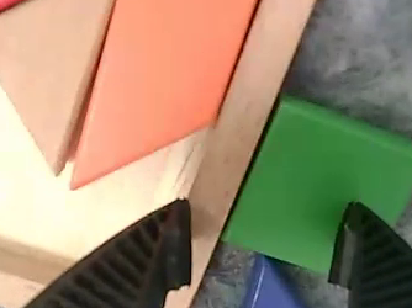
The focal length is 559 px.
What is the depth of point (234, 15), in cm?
10.7
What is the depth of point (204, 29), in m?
0.108
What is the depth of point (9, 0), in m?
0.107
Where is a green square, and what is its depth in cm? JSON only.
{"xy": [328, 174], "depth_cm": 11.8}
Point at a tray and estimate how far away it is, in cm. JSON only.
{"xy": [286, 71], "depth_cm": 11.0}
